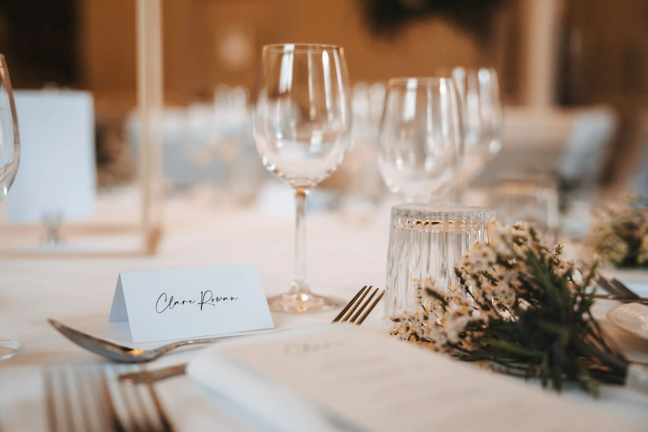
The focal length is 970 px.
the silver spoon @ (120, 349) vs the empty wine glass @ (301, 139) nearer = silver spoon
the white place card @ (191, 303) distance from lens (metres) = 0.655
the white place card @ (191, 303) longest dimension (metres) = 0.103
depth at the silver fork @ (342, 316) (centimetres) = 69.5
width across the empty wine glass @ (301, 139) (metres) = 0.073
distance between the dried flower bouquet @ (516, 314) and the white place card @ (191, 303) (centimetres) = 22.3
